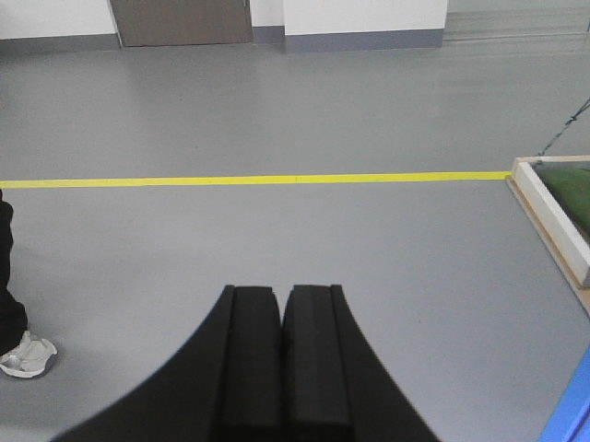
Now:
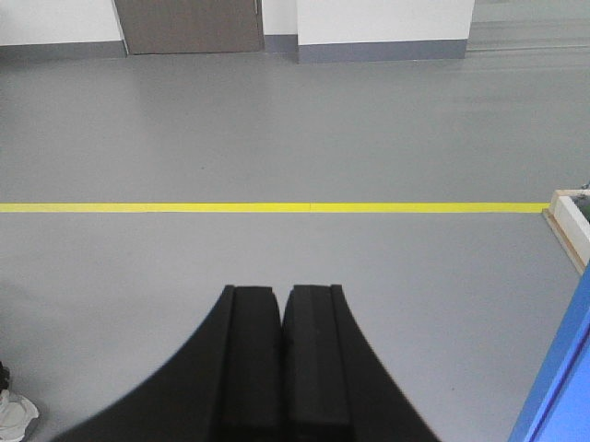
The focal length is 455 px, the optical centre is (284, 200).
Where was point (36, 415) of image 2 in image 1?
[54, 352]
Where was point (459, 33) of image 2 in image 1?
[436, 23]
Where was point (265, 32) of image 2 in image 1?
[254, 24]
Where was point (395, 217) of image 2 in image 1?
[374, 185]
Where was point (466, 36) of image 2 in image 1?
[443, 26]
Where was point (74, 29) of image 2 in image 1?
[69, 22]
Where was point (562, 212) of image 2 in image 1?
[522, 176]
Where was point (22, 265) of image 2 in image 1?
[32, 233]
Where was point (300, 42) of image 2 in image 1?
[287, 33]
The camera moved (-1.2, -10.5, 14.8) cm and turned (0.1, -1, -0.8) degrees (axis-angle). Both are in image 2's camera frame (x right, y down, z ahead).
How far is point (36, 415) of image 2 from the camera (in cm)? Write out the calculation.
Same point in image 1: (54, 352)
Lens distortion: small
Corrected for the turn = (54, 352) rotated by (-0.1, 1, 0.8) degrees = (62, 348)
Shift in y = 348 − 415 = -67 px
Pixels from centre = 348 − 200 = 148 px
Depth = (focal length × move down − pixels from centre × move ahead) ÷ shift = (455 × (-10.5) − 148 × 14.8) ÷ (-67) = (-4777.5 − 2190.4) ÷ (-67) = -6967.9 ÷ (-67) = 104.0 cm
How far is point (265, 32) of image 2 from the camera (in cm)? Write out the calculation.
Same point in image 1: (254, 24)
Lens distortion: small
Corrected for the turn = (254, 24) rotated by (-0.1, 1, 0.8) degrees = (264, 25)
Shift in y = 25 − 32 = -7 px, too small to triangulate
Estimated depth ≈ 295.5 cm
